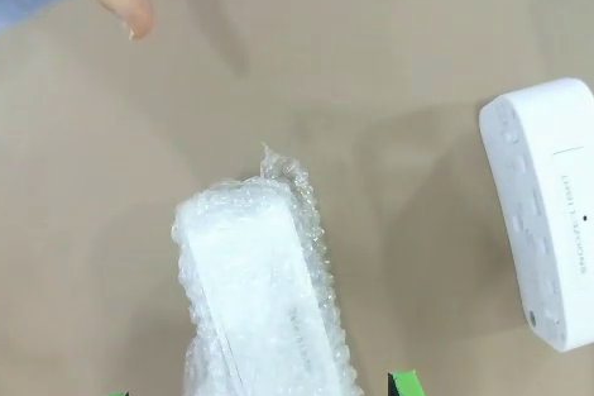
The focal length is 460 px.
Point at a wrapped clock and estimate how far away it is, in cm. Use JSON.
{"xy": [271, 332], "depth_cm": 19.8}
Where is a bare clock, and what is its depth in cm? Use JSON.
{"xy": [559, 213], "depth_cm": 18.0}
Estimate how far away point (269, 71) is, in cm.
26.2
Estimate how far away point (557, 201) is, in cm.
17.9
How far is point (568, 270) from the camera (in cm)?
18.2
